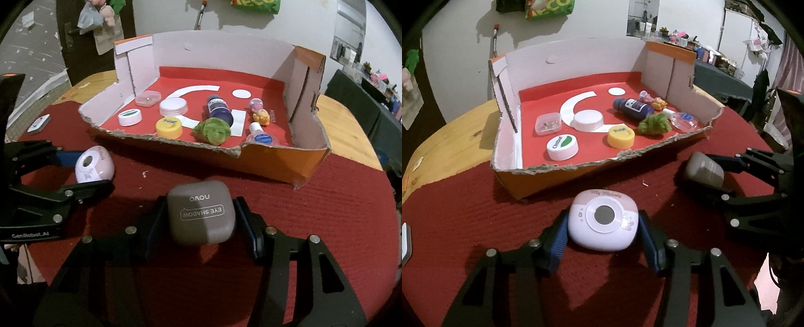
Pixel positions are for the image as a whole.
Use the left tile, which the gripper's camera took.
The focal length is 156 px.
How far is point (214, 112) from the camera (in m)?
0.164
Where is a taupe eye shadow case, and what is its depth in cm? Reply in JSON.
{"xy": [201, 212], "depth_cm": 10.0}
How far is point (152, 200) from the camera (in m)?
0.129
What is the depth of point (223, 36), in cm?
20.8
